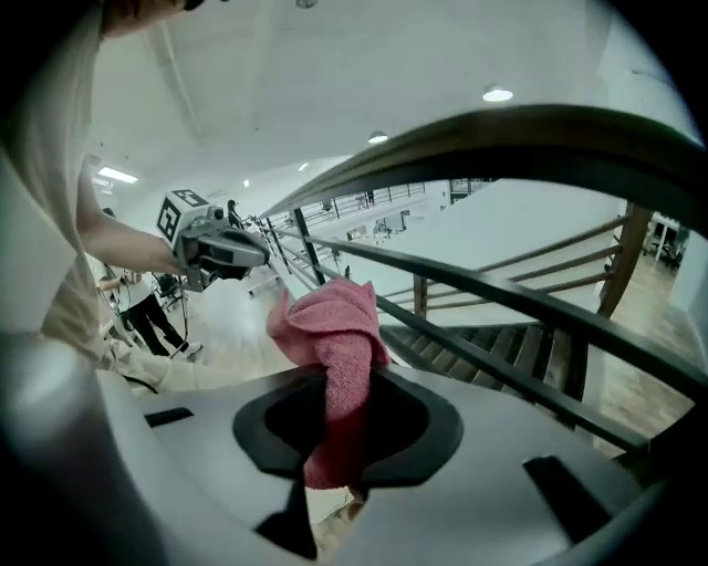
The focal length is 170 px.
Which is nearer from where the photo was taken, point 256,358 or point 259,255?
point 259,255

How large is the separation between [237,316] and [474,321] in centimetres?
300.8

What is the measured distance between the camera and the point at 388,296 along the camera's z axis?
10.799 feet

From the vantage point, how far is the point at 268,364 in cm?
118.2

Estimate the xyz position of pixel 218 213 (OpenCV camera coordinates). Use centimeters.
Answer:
(-23.4, -11.8, 24.1)

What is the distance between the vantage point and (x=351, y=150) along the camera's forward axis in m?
4.885

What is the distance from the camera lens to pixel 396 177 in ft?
0.843

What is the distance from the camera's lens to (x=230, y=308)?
7.072 ft

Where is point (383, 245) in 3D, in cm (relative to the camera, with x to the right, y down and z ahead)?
(57.1, -59.7, 285.7)

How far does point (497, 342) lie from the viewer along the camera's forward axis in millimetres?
1264

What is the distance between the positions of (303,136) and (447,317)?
5616 mm

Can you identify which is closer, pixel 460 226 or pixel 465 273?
pixel 465 273

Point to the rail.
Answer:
[520,137]

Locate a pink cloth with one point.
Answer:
[330,344]

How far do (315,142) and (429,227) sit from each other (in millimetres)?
4562

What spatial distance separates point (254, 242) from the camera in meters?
0.254

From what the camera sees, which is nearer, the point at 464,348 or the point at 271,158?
the point at 464,348

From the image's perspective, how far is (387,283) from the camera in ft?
10.515

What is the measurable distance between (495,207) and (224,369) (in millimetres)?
2858
